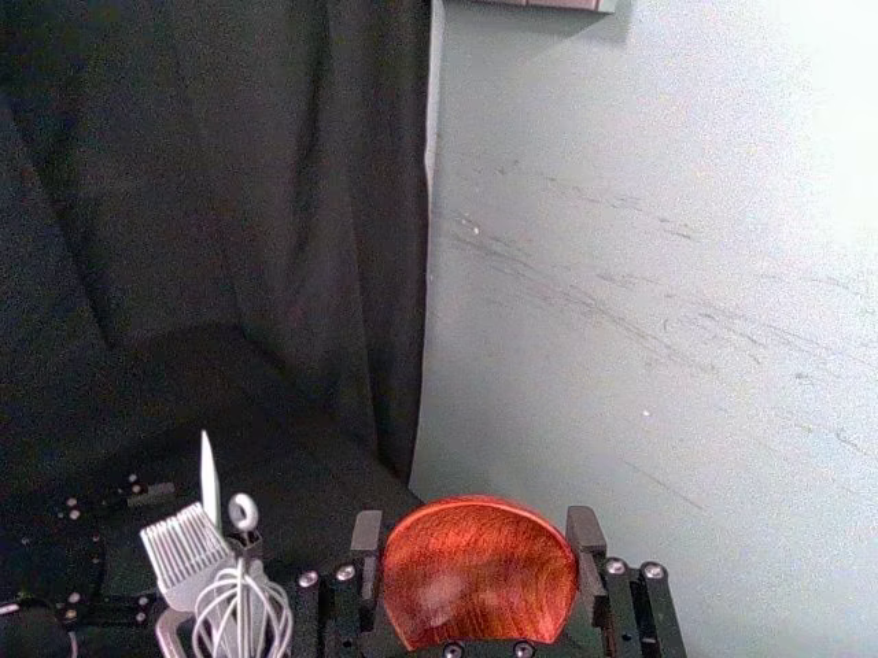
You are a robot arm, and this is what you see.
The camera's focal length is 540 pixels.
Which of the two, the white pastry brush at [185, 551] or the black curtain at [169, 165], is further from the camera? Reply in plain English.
I think the black curtain.
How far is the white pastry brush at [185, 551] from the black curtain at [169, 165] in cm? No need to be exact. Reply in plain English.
It comes to 57 centimetres.
